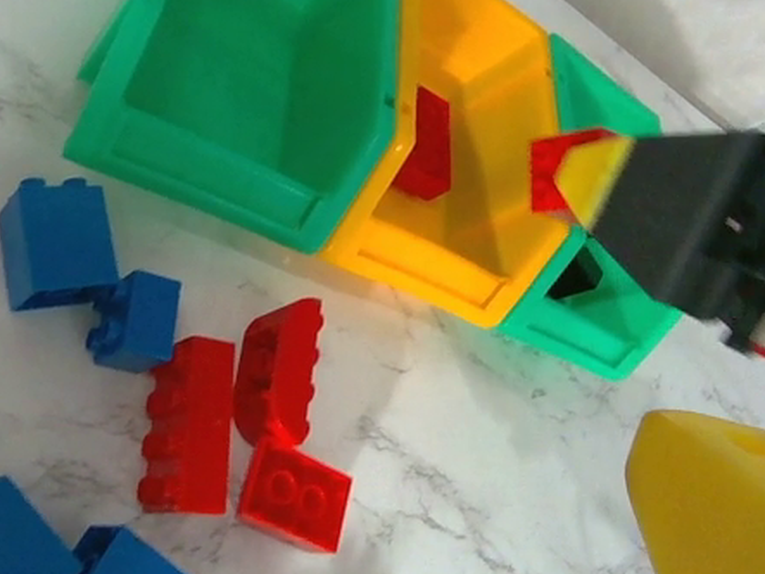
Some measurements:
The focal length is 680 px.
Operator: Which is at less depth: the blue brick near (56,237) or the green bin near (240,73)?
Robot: the blue brick
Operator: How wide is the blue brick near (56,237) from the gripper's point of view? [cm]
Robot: 3.9 cm
